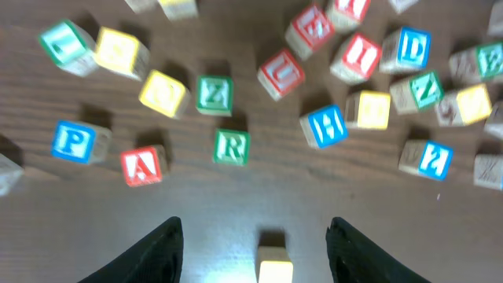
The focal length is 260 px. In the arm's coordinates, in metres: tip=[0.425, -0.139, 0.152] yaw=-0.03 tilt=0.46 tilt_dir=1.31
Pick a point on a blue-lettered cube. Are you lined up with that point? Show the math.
Blue-lettered cube: at (322, 124)
Where the gripper would land: (234, 174)
Gap right in the image ≈ 0.077 m
Gap up in the image ≈ 0.048 m
Image right, in the arm's axes = (cos(yaw), sin(yaw)) = (cos(-0.03), sin(-0.03)) = (1.000, -0.030)
Image up, in the arm's axes = (-sin(yaw), cos(yaw)) = (0.030, 1.000)
Move = gap right × image right + gap up × image up = 0.077 × (1.000, -0.030) + 0.048 × (0.030, 1.000) = (0.078, 0.046) m
New position = tip + move = (0.425, -0.139) + (0.078, 0.046) = (0.503, -0.093) m
Length of the move = √(0.078² + 0.046²) = 0.091 m
Lined up (within 0.02 m)? 0.091 ≥ 0.02, so no
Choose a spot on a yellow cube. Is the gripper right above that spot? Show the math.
Yellow cube: at (165, 97)
Where the gripper would land: (234, 174)
Gap right in the image ≈ -0.060 m
Gap up in the image ≈ 0.070 m
Image right, in the arm's axes = (cos(yaw), sin(yaw)) = (cos(-0.03), sin(-0.03)) = (1.000, -0.030)
Image up, in the arm's axes = (-sin(yaw), cos(yaw)) = (0.030, 1.000)
Move = gap right × image right + gap up × image up = -0.060 × (1.000, -0.030) + 0.070 × (0.030, 1.000) = (-0.058, 0.072) m
New position = tip + move = (0.425, -0.139) + (-0.058, 0.072) = (0.367, -0.067) m
Length of the move = √((-0.058)² + 0.072²) = 0.092 m
Lined up (within 0.02 m)? 0.092 ≥ 0.02, so no
